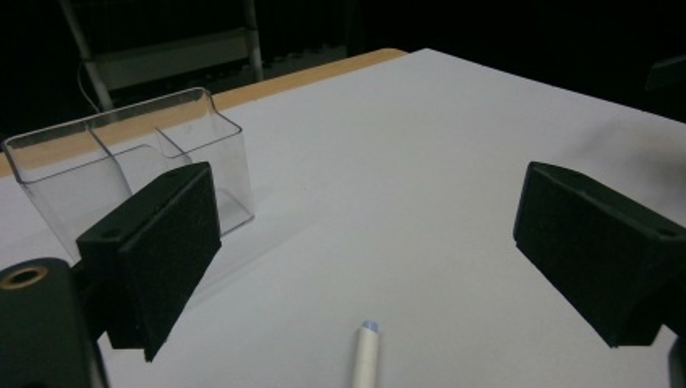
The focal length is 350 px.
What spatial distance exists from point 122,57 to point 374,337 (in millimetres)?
1792

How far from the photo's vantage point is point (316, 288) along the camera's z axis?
10.22 inches

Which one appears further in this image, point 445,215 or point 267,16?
point 267,16

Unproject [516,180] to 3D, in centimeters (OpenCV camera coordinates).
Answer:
(18.5, -1.5, 37.2)

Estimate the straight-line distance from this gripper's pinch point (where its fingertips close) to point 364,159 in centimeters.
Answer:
29.4

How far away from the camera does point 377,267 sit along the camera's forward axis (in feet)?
0.905

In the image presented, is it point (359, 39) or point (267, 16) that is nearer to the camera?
point (359, 39)

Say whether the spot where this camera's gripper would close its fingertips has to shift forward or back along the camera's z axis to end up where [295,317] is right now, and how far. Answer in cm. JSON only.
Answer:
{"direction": "forward", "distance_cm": 13.3}

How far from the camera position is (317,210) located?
0.328m

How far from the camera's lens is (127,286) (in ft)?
0.205

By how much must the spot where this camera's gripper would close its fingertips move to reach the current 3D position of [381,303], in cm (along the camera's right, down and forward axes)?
(2.2, 8.2, 14.2)

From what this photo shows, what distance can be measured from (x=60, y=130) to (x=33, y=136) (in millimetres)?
14

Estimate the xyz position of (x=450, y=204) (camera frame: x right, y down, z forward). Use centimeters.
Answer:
(10.3, 1.0, 33.8)

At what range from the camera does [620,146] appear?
0.428 metres

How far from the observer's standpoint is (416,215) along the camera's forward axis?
0.325 metres

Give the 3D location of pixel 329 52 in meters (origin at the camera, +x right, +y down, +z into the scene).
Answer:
(-0.112, -1.145, 2.828)

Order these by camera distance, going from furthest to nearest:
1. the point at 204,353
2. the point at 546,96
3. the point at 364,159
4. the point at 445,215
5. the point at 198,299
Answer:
the point at 546,96
the point at 364,159
the point at 445,215
the point at 198,299
the point at 204,353

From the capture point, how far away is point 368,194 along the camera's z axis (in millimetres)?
348

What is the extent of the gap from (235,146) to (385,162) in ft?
0.611

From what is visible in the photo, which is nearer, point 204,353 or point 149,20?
point 204,353

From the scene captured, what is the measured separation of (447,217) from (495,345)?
4.90 inches

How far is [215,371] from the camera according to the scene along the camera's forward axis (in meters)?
0.211

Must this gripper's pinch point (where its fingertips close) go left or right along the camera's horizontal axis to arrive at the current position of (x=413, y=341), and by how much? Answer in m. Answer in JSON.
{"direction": "right", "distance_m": 0.041}

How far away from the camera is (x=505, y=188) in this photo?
359 mm

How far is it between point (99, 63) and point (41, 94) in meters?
0.286

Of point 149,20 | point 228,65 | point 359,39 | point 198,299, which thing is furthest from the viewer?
point 228,65

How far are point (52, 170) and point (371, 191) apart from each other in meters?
0.252
